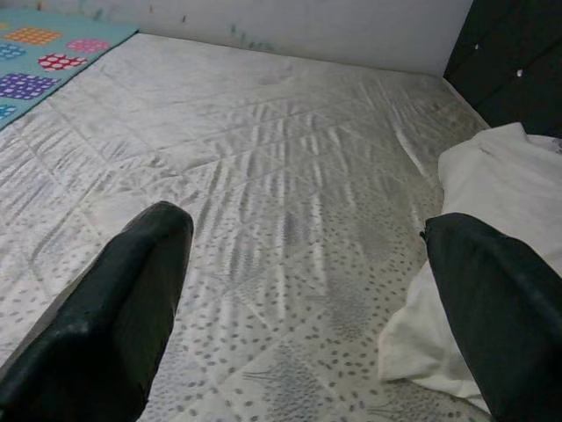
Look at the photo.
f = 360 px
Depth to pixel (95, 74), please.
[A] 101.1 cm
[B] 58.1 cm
A
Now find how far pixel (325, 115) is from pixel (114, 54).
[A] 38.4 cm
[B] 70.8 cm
B
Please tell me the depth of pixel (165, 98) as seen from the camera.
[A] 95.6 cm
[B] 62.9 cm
A
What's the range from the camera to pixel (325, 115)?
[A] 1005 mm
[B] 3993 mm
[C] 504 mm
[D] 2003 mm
A
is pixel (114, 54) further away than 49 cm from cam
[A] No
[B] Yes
B
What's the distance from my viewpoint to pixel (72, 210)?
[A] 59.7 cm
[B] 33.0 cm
A
